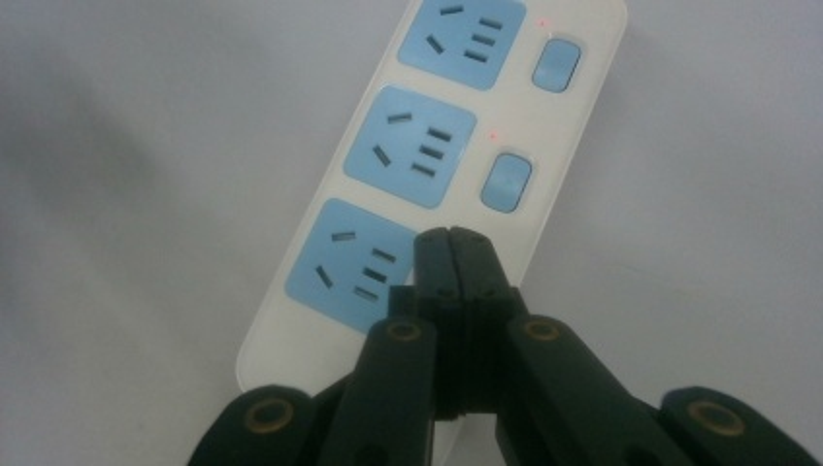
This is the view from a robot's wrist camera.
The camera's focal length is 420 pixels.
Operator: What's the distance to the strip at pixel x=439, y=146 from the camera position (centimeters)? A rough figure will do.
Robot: Around 13 centimeters.
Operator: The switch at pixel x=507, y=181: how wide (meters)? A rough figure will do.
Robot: Around 0.01 meters.
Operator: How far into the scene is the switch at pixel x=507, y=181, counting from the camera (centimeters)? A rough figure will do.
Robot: Around 13 centimeters.
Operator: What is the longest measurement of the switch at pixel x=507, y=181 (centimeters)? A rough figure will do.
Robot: Around 2 centimeters.
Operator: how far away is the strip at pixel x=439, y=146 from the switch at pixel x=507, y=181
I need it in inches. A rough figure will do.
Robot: Around 1 inch.
